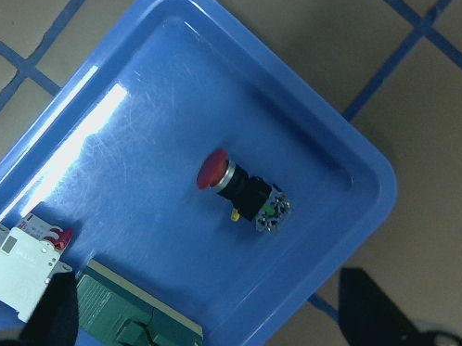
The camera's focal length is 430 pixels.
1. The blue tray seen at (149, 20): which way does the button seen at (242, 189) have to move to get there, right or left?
left
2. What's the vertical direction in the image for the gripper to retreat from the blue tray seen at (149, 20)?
down
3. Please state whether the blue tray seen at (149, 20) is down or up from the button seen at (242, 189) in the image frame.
up
